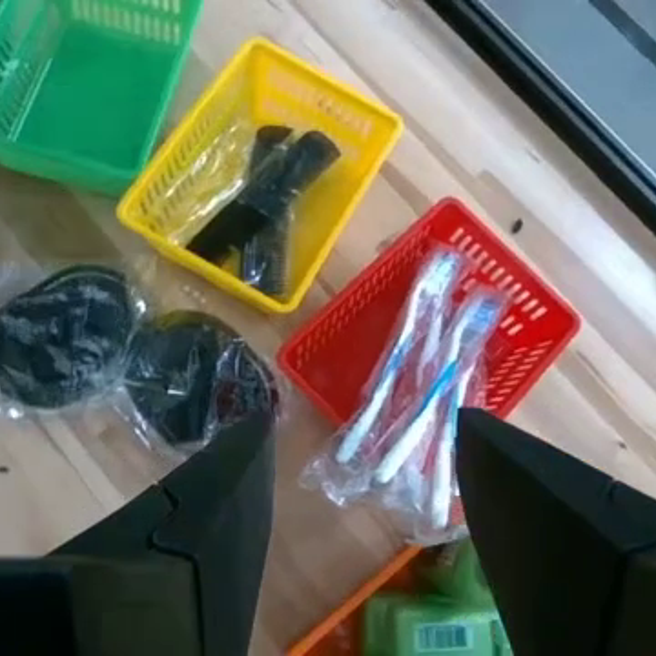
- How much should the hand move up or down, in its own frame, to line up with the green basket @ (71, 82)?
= Up 0.072 m.
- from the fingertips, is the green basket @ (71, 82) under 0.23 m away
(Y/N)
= N.
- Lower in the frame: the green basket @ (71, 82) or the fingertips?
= The fingertips.
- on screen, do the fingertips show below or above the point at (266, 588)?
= Above.
